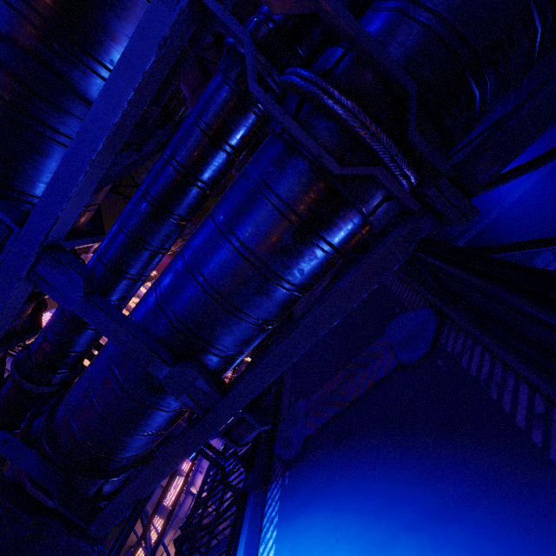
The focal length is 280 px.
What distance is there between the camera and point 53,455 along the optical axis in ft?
10.6

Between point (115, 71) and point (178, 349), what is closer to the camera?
point (115, 71)

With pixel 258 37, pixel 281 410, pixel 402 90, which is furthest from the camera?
pixel 281 410

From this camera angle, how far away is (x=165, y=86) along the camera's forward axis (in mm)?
2914

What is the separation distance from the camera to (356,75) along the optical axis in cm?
196

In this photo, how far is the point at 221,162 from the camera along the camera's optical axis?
3047 mm

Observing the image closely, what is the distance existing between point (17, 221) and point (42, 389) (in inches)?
115

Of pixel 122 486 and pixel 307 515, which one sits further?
pixel 122 486

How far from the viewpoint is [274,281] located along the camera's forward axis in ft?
8.15

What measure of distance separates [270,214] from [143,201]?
5.59ft

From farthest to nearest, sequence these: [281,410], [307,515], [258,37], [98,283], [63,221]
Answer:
[281,410], [98,283], [307,515], [258,37], [63,221]

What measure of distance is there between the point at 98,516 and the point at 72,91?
423cm

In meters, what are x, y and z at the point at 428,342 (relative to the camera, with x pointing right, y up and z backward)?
(1.77, -0.76, -3.27)

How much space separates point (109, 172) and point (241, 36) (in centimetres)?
185

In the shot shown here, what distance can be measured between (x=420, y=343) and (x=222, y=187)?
72.1 m

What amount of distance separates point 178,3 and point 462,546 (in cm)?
386

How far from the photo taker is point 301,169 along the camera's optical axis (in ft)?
7.17

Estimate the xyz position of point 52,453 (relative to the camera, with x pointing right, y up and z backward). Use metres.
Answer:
(-2.62, -2.03, -3.23)

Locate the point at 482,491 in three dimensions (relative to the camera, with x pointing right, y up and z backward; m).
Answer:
(1.39, -1.44, -1.88)

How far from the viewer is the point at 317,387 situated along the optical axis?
465cm

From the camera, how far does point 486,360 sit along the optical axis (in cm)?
256

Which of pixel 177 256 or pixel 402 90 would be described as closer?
pixel 402 90

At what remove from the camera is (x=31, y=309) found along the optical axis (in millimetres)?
4426
